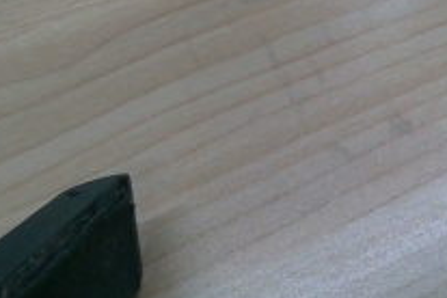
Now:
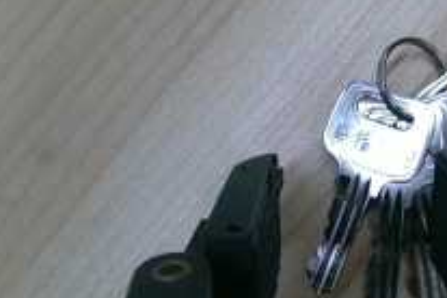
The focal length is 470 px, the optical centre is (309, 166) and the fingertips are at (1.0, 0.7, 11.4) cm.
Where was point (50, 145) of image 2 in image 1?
[412, 120]
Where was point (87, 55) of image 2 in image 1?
out of view
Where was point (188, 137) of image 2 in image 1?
out of view
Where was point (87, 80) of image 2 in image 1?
out of view
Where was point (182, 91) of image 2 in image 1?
out of view
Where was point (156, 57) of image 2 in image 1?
out of view
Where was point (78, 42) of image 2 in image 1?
out of view
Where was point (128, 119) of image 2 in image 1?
out of view
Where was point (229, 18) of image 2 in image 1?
out of view
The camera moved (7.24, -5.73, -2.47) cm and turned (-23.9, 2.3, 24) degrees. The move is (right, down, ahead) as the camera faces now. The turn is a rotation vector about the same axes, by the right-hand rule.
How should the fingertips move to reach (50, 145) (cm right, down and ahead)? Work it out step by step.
In image 1: (412, 120)
Lens distortion: small
Corrected for the turn = (412, 120) rotated by (23.9, -2.3, -24) degrees = (331, -135)
Shift in x = 331 − 50 = 281 px
Pixels from centre = 331 − 309 = 22 px
Depth = (focal length × move right − pixels from centre × move ahead) / shift = (470 × 7.24 − 22 × (-2.47)) / 281 = (3402.8 − (-54.34)) / 281 = 3457.14 / 281 = 12.3 cm
Right of the camera = (x − centre x) × depth / focal length = (50 − 309) × 12.3 / 470 = -6.8 cm
Down from the camera = (y − centre y) × depth / focal length = (145 − 166) × 12.3 / 470 = -0.5 cm
From the fingertips = (right, down, depth) − fingertips = (-6.8, -0.5, 12.3) − (1.0, 0.7, 11.4) = (-7.8, -1.2, 0.9) cm
Between the fingers? no
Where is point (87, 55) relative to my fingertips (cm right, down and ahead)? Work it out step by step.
In image 1: out of view, so can't triangulate
Depth by eye ≈ 12.3 cm
Right of the camera = (x − centre x) × depth / focal length = (87 − 309) × 12.3 / 470 = -5.8 cm
Down from the camera = (y − centre y) × depth / focal length = (55 − 166) × 12.3 / 470 = -2.9 cm
From the fingertips = (right, down, depth) − fingertips = (-5.8, -2.9, 12.3) − (1.0, 0.7, 11.4) = (-6.8, -3.6, 0.9) cm
Between the fingers? no
